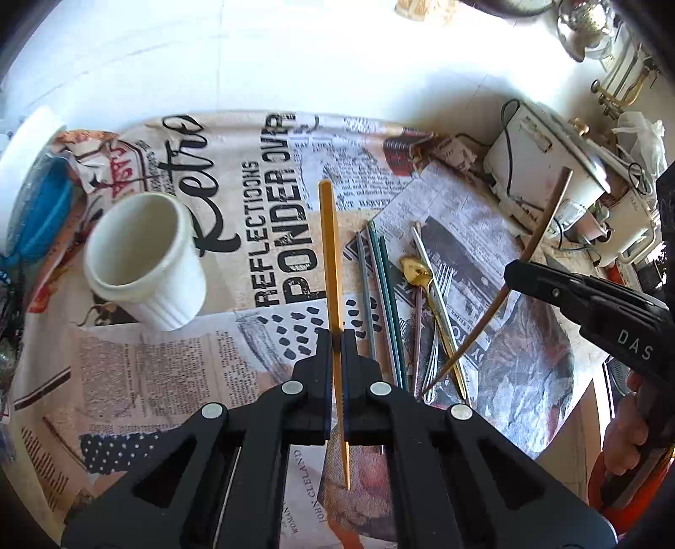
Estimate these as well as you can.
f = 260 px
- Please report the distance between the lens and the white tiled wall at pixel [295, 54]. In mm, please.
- approximately 251 mm
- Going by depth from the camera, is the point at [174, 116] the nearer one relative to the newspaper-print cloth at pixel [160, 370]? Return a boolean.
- false
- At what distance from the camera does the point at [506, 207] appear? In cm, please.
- approximately 42.2 cm
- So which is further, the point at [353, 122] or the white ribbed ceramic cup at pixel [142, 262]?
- the point at [353, 122]
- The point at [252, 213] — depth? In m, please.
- approximately 0.283 m
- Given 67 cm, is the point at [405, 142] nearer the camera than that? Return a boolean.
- true
